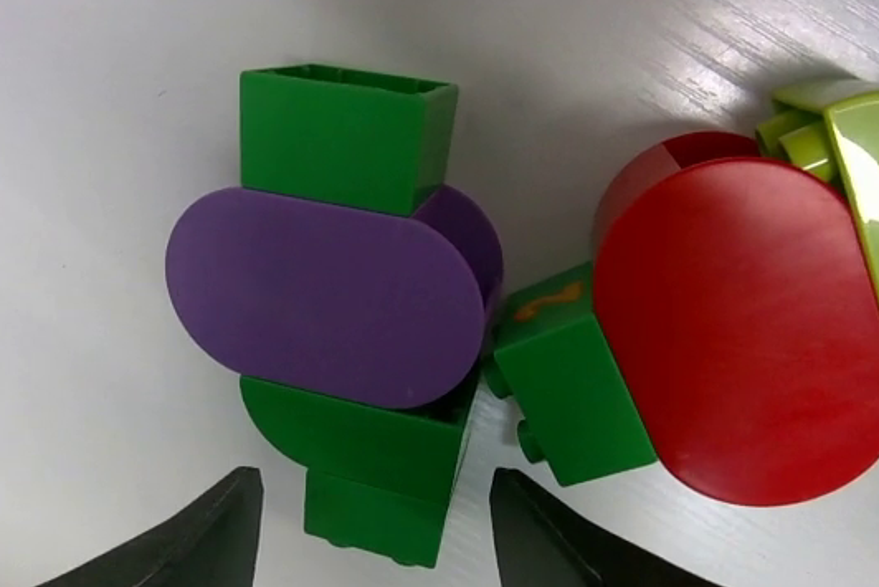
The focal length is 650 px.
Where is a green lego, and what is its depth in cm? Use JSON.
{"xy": [552, 359], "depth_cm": 11.5}
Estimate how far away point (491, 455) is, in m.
0.16
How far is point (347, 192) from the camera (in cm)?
11.1
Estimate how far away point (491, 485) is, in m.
0.16
